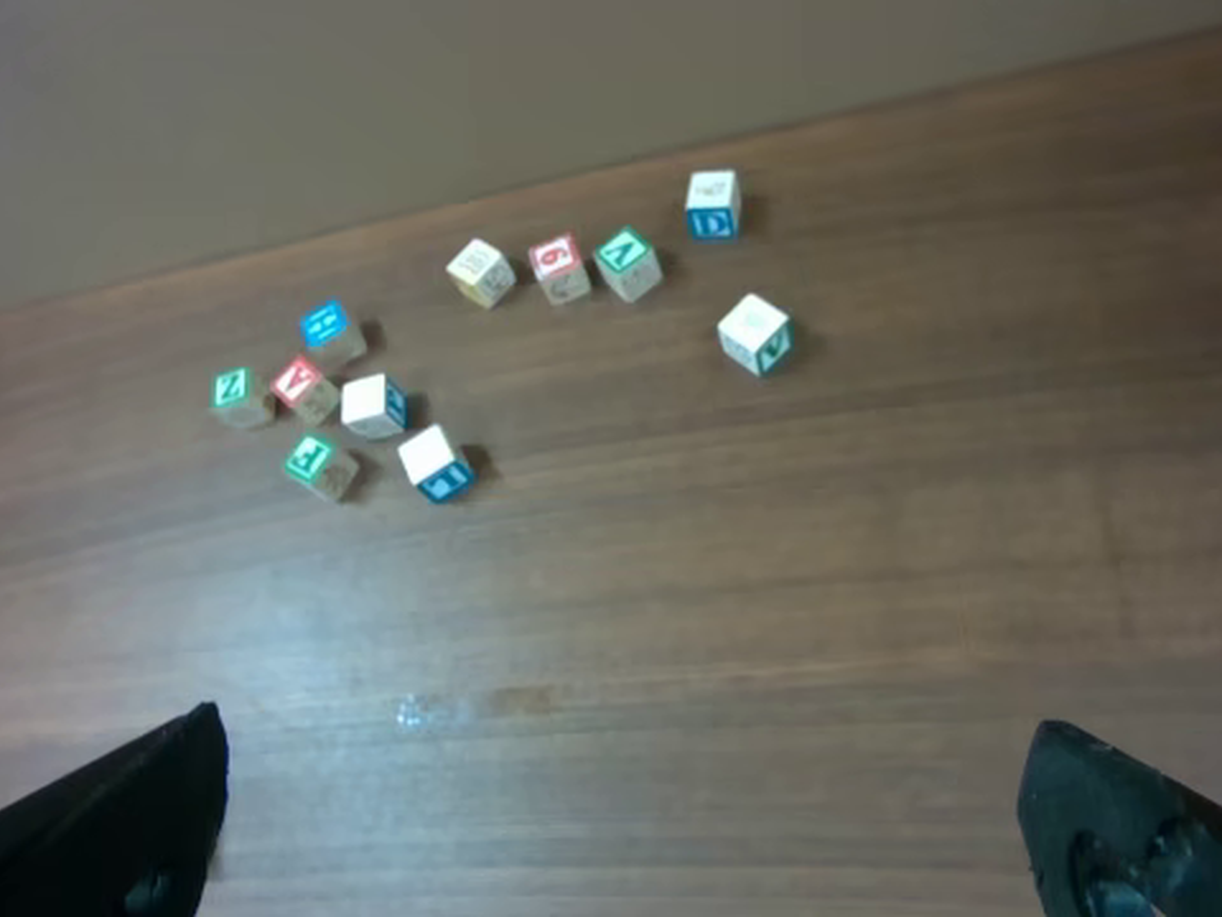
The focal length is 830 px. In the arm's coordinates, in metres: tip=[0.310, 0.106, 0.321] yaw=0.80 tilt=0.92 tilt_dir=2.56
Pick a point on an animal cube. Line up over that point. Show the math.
Animal cube: at (627, 263)
Spot straight below the gripper: (794, 847)
Gap right in the image ≈ -0.074 m
Gap up in the image ≈ 0.329 m
Image right, in the arm's axes = (cos(yaw), sin(yaw)) = (cos(0.80), sin(0.80)) = (0.697, 0.717)
Image up, in the arm's axes = (-sin(yaw), cos(yaw)) = (-0.717, 0.697)
Move = gap right × image right + gap up × image up = -0.074 × (0.697, 0.717) + 0.329 × (-0.717, 0.697) = (-0.287, 0.176) m
Target = tip + move = (0.310, 0.106) + (-0.287, 0.176) = (0.023, 0.282) m
Distance to move = √((-0.287)² + 0.176²) = 0.337 m
Lined up to begin with (within 0.02 m)? 0.337 ≥ 0.02, so no
